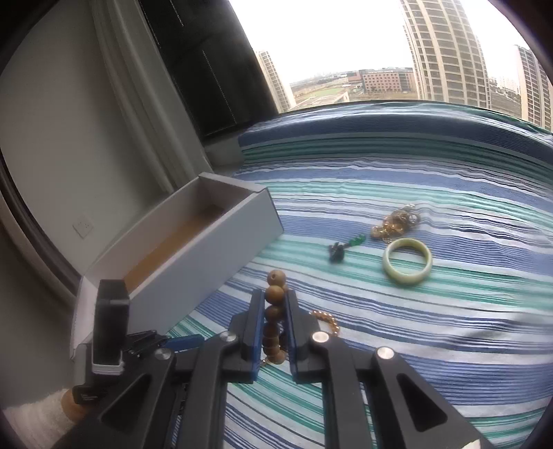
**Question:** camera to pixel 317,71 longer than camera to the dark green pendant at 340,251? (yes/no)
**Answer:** Yes

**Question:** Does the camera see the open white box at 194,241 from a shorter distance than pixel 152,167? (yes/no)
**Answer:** Yes

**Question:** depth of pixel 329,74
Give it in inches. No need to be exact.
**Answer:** 23 inches

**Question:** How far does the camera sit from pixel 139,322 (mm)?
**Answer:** 286 millimetres

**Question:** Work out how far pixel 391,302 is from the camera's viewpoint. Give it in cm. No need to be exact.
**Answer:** 24 centimetres

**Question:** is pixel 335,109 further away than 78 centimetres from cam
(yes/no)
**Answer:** No

